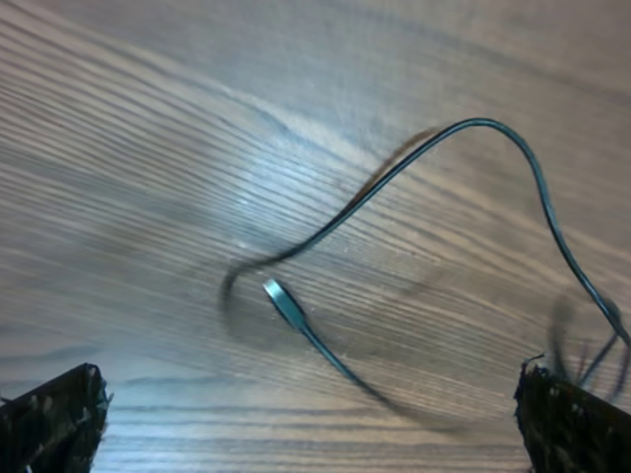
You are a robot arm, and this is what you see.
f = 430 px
Of pixel (270,103) and pixel (492,146), the one sitting further away is pixel (492,146).
From the look of it, pixel (576,314) is 326 millimeters from the camera.
Depth-wise, of pixel (246,118) and pixel (534,396), the nearer is pixel (534,396).
A straight line from pixel (513,271) to pixel (576,314) would be 71 millimeters long.
The distance from the camera to pixel (171,204) is 242 millimeters.
Pixel (513,271) appears at a camera distance of 307 millimeters.
